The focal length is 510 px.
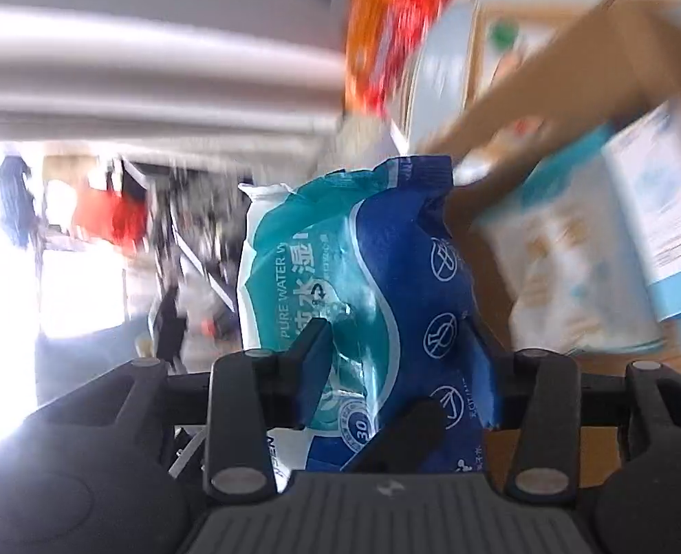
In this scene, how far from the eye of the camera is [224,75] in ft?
4.923

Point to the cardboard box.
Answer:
(644, 79)

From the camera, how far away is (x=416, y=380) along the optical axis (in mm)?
118

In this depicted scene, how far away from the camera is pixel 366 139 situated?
1.428 m

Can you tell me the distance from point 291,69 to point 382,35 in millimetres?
344

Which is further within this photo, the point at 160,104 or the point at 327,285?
the point at 160,104

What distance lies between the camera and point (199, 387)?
90mm

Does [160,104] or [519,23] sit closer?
[519,23]

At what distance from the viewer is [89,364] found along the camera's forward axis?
83.41 inches

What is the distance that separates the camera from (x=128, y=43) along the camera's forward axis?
4.314 feet

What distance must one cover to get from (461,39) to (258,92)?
1256 mm

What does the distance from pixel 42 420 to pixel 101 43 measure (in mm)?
1554

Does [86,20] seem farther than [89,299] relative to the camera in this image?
No

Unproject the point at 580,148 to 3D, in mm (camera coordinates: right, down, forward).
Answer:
(140, -74, 271)

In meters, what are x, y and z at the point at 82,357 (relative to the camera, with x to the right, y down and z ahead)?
(-1.176, 0.386, 2.121)

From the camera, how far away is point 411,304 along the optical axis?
119mm

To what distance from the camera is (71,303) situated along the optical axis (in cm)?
235.4

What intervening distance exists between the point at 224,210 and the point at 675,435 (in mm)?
2106
